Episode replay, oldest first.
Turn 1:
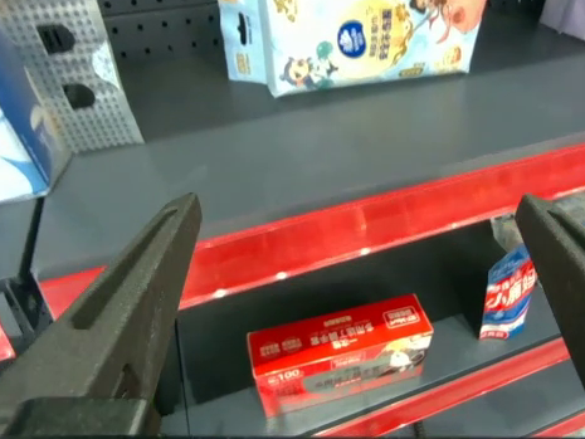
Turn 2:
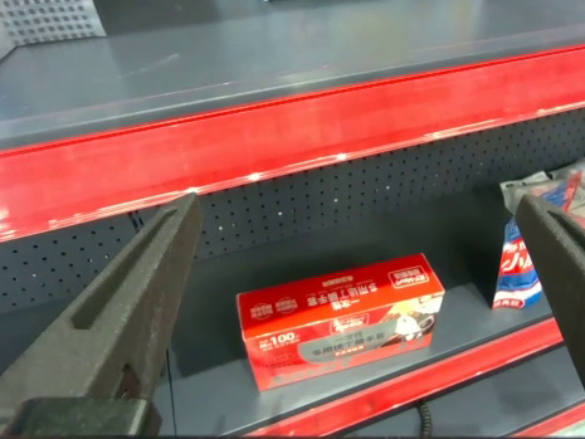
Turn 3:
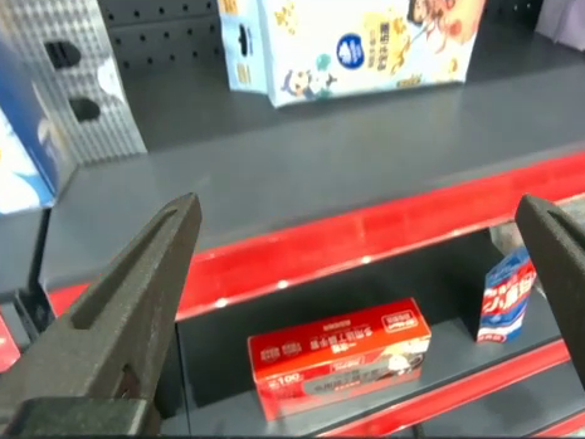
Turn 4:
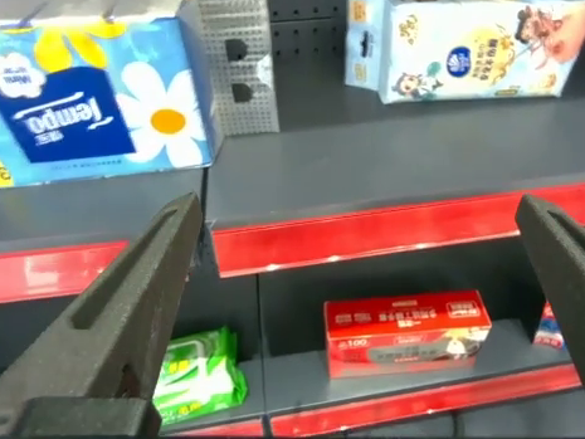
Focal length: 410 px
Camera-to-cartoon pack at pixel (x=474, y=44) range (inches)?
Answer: approx. 15.8 inches
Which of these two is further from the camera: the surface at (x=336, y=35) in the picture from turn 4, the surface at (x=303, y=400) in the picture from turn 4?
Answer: the surface at (x=303, y=400) in the picture from turn 4
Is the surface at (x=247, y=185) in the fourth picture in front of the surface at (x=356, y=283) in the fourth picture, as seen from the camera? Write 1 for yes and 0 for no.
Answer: 1
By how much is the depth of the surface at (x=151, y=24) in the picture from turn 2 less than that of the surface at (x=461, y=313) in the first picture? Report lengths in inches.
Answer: 14.4 inches
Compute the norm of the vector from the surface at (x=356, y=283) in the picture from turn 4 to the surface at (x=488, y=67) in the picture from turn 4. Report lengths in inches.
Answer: approx. 18.9 inches
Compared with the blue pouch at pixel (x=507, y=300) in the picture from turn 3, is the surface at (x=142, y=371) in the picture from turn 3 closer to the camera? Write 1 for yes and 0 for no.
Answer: 1
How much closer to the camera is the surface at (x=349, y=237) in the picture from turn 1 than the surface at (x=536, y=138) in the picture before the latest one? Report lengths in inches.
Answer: 2.0 inches
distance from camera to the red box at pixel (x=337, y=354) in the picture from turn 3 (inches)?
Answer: approx. 20.6 inches
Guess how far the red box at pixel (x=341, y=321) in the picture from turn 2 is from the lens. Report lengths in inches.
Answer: approx. 18.1 inches
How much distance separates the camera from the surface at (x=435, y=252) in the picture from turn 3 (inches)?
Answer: approx. 31.0 inches
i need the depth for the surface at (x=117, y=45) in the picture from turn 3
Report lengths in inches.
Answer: approx. 18.4 inches
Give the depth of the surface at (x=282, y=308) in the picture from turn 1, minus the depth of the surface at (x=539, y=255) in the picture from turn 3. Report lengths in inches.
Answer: 24.0 inches
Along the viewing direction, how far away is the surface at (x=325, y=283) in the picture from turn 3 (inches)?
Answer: approx. 29.9 inches
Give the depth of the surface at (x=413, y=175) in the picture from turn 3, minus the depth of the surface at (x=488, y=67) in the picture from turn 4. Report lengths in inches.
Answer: -4.3 inches
